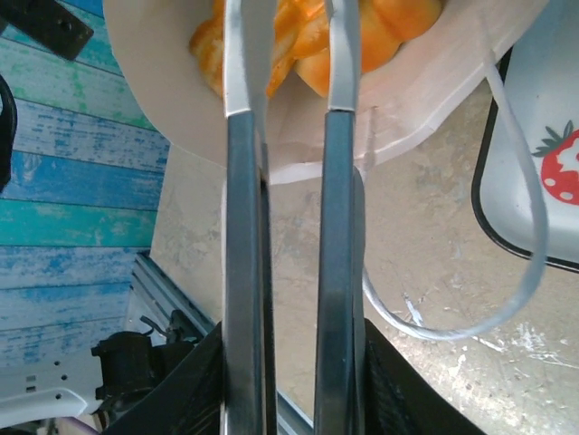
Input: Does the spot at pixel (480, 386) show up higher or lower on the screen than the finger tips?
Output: Lower
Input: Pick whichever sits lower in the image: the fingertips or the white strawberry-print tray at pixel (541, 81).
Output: The fingertips
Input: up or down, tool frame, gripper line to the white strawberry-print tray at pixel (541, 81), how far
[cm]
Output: Up: 4.5 cm
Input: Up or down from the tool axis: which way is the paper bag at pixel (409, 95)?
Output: Up
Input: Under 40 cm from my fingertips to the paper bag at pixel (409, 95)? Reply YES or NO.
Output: YES
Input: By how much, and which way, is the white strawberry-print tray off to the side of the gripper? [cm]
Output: Right: 15.8 cm
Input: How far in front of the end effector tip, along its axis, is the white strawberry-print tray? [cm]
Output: 17.2 cm
